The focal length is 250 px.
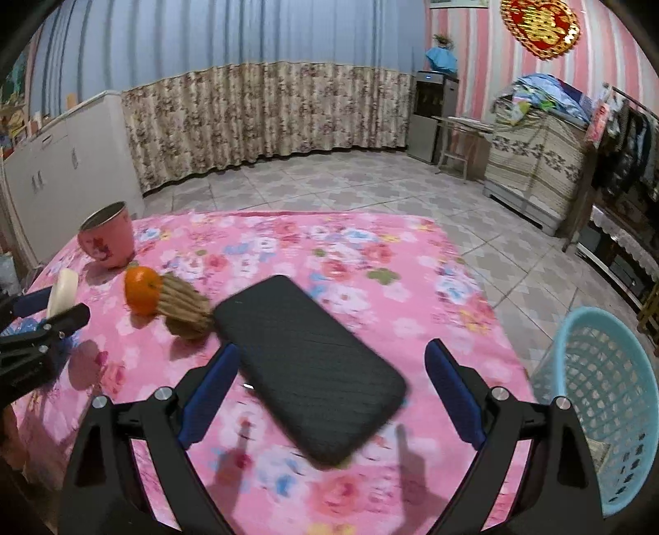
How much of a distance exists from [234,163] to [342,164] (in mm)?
957

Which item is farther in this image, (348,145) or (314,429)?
(348,145)

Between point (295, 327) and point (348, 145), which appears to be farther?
point (348, 145)

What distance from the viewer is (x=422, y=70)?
1.91 metres

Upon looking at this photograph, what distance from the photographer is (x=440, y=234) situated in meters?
0.32

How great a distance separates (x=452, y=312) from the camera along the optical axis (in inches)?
8.21

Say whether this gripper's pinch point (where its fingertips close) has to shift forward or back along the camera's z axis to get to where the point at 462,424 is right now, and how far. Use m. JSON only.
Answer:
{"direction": "back", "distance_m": 0.064}

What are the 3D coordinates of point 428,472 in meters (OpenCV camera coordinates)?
(0.059, 0.123, 0.108)

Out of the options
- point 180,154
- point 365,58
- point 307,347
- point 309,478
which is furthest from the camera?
point 365,58

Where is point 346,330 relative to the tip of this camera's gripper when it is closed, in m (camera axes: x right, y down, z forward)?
(0.010, 0.008, 0.054)

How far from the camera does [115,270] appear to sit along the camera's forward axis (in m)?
0.25

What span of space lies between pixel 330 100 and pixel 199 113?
4.004ft

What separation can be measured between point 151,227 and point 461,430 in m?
0.43

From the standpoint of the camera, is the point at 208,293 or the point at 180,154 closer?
the point at 208,293

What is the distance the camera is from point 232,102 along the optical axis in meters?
1.62

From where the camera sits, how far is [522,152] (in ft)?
4.32

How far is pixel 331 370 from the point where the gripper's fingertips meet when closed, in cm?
4.0

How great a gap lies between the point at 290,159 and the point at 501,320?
2.14m

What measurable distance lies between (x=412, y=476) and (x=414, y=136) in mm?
2926

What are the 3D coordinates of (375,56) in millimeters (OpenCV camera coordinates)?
(445, -2140, 1841)

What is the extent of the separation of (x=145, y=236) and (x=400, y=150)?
9.745 ft

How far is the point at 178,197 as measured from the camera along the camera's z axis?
5.265ft

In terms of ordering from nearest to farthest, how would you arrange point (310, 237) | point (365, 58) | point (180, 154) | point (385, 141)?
point (310, 237) < point (180, 154) < point (365, 58) < point (385, 141)

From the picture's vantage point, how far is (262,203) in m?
1.48

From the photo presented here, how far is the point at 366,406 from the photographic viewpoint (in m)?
0.14

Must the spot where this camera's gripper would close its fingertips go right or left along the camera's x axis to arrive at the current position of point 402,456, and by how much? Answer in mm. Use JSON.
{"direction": "right", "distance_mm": 42}

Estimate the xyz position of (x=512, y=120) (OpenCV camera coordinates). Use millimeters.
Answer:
(1337, -1101, 1264)
